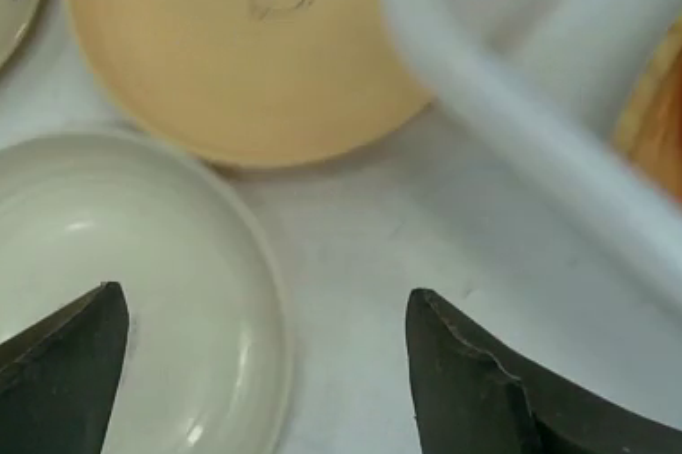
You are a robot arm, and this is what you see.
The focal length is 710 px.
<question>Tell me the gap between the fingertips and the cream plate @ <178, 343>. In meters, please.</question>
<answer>0.180</answer>
